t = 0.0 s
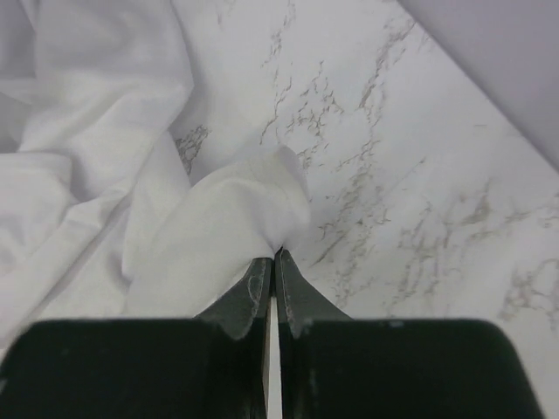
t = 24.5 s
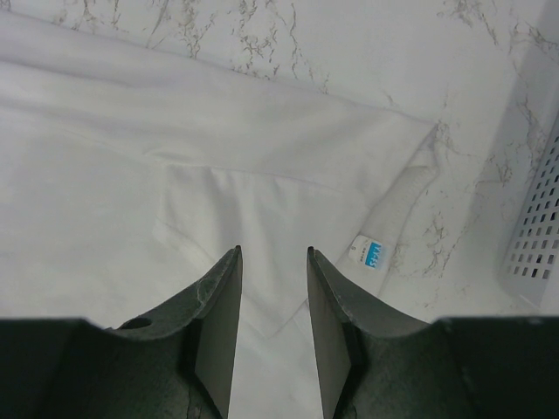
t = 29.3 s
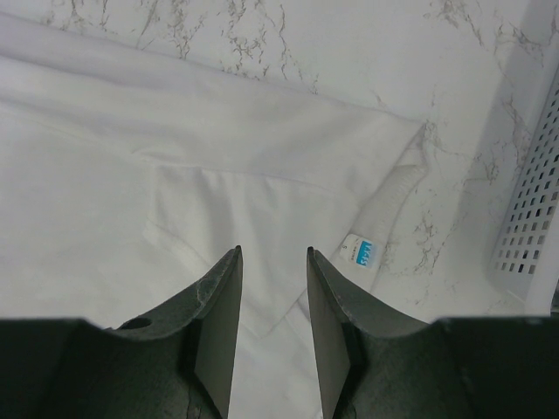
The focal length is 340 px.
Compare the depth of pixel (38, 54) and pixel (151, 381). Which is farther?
pixel (38, 54)
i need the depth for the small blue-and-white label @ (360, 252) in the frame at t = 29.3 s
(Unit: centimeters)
30.0
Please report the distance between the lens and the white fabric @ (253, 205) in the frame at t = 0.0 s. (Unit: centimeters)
14.9
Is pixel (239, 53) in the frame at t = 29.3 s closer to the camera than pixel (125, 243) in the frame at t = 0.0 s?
No
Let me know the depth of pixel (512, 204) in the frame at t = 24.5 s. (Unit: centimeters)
29.9
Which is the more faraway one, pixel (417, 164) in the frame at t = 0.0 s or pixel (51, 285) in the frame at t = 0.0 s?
pixel (417, 164) in the frame at t = 0.0 s
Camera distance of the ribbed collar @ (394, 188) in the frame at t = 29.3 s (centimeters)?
30.4
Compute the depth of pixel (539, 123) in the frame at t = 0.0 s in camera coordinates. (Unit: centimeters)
30.4
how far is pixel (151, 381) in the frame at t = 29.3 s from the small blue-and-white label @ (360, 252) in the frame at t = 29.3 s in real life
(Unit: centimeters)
26.4
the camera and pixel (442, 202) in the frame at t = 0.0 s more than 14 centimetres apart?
Yes
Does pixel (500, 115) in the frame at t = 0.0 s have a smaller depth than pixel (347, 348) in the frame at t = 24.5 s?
No
